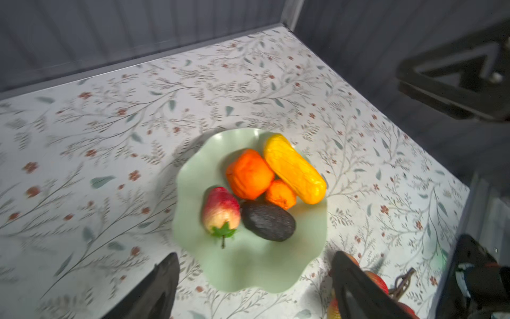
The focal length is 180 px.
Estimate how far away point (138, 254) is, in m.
0.249
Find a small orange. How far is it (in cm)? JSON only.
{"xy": [280, 195], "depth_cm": 28.1}
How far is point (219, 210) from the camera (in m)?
0.244
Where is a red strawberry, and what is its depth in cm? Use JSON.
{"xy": [220, 213], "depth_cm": 24.3}
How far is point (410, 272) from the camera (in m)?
0.276
